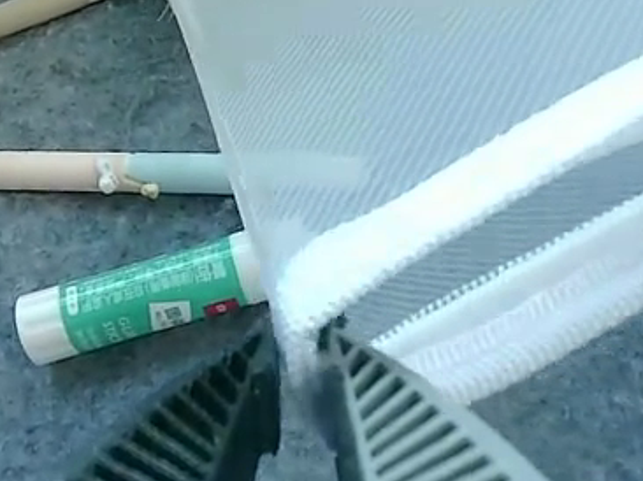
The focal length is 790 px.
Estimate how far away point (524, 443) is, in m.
0.19
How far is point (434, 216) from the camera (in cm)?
12.5
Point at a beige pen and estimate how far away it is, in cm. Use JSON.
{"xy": [28, 9], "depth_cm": 27.1}
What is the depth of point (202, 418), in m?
0.10
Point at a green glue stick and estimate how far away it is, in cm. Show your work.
Position in the image: (137, 301)
Endpoints: (128, 266), (147, 331)
Span in the image = √((147 − 128)² + (331 − 266)²) = 68 px
True span ≈ 1.8 cm
Depth = focal length × true span ÷ span in the image = 790 × 1.8 ÷ 68 = 20.9 cm
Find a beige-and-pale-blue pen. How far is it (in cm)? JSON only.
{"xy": [74, 169], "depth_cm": 23.1}
